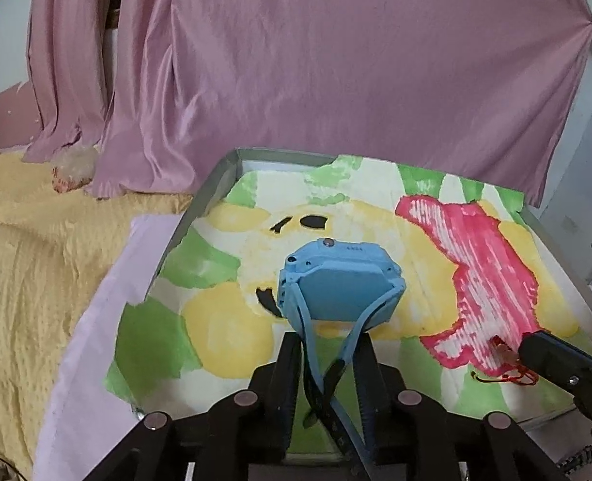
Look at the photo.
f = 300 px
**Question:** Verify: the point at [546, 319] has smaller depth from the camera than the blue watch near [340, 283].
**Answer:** no

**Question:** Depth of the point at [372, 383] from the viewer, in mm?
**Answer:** About 81mm.

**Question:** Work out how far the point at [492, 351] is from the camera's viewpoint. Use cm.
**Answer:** The camera is 15.9cm from the point at [492, 351].

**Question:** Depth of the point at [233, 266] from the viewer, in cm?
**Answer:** Estimated at 19.4cm.

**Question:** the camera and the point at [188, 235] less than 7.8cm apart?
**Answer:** no

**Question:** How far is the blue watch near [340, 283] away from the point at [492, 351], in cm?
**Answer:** 13.1cm or so.

